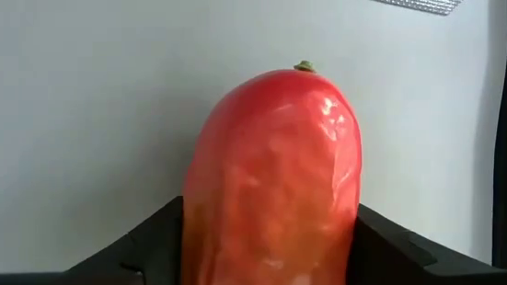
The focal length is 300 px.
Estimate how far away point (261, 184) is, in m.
0.074
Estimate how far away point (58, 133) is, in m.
0.107
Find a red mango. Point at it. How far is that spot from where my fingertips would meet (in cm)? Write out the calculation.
Where the fingertips would meet: at (266, 211), depth ≈ 10.9 cm
Red mango: at (271, 194), depth ≈ 7.4 cm
Ahead = object depth − fingertip depth = 7.4 − 10.9 = -3.5 cm
Right of the fingertips ≈ -0.2 cm
Down from the fingertips ≈ -1.0 cm
Straight-line distance = √(ahead² + right² + down²) = √((-3.5)² + (-0.2)² + (-1.0)²) = 3.6 cm
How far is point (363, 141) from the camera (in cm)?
15.0
